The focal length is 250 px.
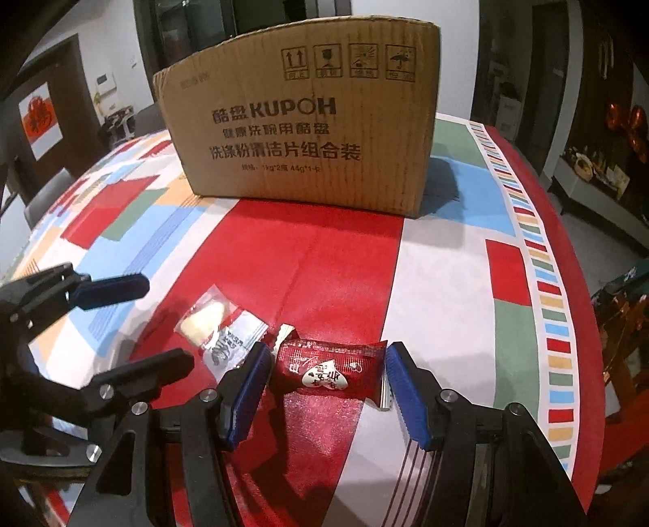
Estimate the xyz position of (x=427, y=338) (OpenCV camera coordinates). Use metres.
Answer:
(0.057, 0.034, 0.133)

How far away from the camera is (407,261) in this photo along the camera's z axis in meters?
0.168

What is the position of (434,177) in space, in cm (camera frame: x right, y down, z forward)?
(11.5, -11.0, 23.7)

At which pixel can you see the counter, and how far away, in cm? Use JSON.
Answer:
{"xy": [441, 292], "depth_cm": 15.0}

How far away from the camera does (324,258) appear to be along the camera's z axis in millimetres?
175

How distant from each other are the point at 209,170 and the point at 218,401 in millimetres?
215

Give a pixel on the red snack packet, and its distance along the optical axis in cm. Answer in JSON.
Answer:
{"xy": [330, 366], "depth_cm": 10.8}

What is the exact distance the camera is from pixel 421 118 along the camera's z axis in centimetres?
12.3

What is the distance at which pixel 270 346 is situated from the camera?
0.452 ft

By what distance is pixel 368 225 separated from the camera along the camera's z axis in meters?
0.193

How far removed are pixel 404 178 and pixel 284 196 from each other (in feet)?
0.348

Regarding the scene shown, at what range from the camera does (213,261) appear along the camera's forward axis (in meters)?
0.183

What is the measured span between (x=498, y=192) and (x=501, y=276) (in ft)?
0.432

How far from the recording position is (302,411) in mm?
113

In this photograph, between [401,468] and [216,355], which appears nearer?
[401,468]

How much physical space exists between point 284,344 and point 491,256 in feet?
0.536

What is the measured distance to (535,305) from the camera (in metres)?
0.135

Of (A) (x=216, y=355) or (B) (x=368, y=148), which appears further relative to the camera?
(B) (x=368, y=148)

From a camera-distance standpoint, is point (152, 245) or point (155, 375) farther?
point (152, 245)
